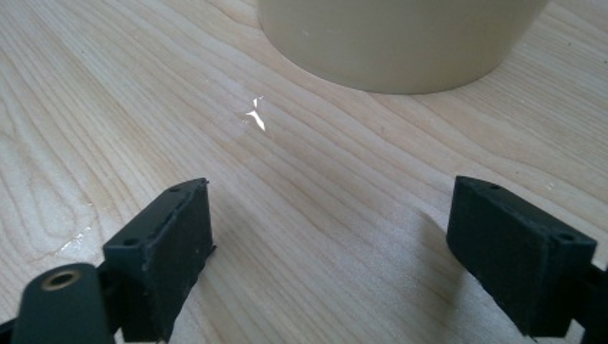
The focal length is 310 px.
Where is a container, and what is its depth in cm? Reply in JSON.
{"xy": [402, 37], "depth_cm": 10.8}
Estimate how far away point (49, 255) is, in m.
0.100
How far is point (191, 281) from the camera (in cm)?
7.6
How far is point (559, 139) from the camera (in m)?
0.123
